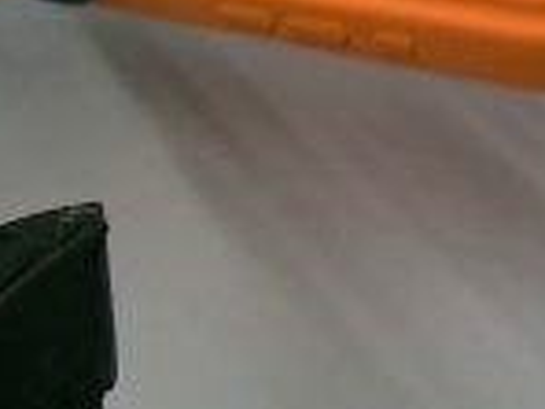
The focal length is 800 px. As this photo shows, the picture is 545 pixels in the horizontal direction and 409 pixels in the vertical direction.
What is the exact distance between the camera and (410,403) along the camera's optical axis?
17.3cm

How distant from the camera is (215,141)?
0.789ft

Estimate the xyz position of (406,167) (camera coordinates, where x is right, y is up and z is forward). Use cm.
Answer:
(3.7, 1.0, 21.8)

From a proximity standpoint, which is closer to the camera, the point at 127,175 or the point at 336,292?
the point at 336,292

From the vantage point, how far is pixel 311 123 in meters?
0.24

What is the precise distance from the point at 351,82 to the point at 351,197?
0.05m

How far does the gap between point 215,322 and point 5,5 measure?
0.17 meters

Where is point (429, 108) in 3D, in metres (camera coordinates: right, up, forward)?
(0.046, 0.028, 0.231)

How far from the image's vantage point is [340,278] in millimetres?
199

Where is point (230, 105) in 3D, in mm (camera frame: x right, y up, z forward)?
(-12, 30, 250)

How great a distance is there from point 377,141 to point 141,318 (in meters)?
0.08

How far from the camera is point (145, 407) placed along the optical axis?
18.8cm

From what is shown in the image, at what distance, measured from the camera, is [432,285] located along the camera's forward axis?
0.628 ft

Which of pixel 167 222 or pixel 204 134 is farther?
pixel 204 134

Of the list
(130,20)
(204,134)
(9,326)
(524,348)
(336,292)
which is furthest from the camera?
(130,20)

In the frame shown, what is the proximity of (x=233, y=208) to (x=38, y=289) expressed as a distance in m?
0.15

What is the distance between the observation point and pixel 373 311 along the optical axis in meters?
0.19

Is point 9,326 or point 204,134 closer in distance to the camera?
point 9,326

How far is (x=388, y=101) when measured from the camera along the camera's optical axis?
0.24 metres

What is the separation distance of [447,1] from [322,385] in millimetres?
93

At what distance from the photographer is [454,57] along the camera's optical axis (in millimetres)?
127

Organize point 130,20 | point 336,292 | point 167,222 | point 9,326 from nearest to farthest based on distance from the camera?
1. point 9,326
2. point 336,292
3. point 167,222
4. point 130,20
